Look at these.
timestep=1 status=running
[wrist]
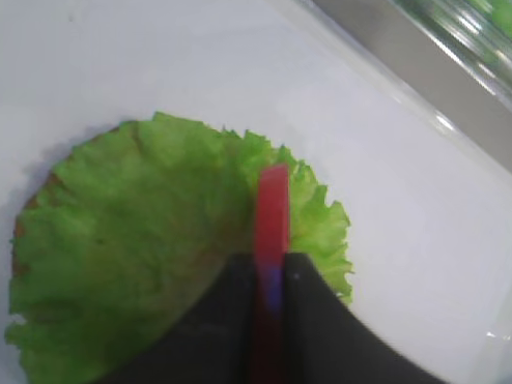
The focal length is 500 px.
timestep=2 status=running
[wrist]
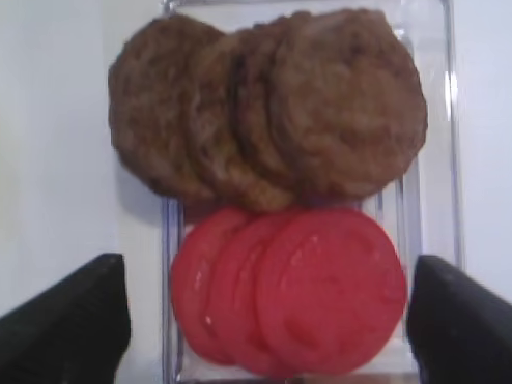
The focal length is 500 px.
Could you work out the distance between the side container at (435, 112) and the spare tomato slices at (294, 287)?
My estimate is 121 millimeters.

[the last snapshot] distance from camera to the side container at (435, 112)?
Approximately 266 millimeters.

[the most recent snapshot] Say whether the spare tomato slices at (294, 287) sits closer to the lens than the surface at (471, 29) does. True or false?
True

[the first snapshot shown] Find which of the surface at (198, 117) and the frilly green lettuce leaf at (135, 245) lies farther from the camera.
The surface at (198, 117) is the farther one.

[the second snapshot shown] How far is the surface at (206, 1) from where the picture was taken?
Estimated at 243 millimeters.

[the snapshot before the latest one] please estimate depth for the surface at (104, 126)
Maybe 190 millimeters.

